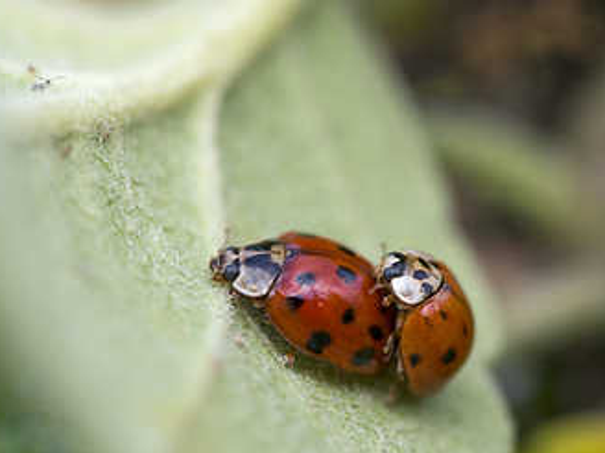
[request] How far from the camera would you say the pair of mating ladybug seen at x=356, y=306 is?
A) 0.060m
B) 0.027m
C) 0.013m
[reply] A
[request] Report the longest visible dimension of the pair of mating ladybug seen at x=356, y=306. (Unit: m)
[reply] 0.011m
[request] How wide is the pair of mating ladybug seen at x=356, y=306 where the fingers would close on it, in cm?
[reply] 0.5cm
